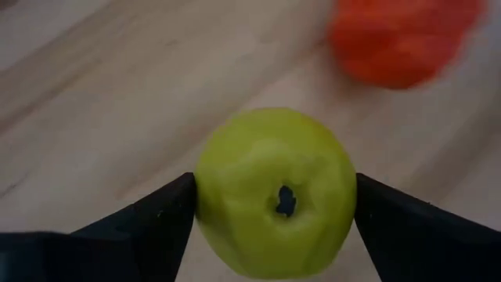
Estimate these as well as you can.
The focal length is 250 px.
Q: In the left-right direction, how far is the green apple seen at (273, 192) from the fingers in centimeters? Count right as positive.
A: -0.3
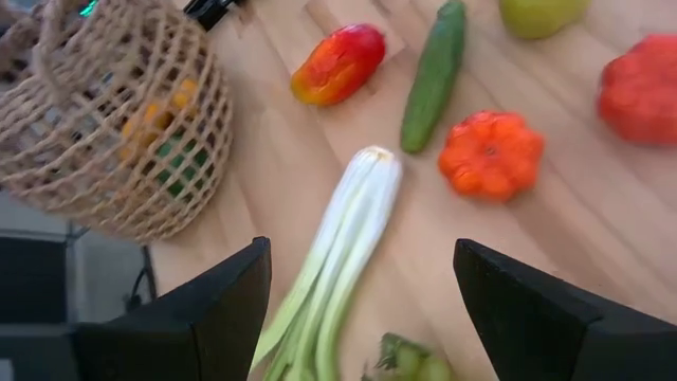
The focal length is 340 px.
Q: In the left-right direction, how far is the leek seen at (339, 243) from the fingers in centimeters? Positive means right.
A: -0.7
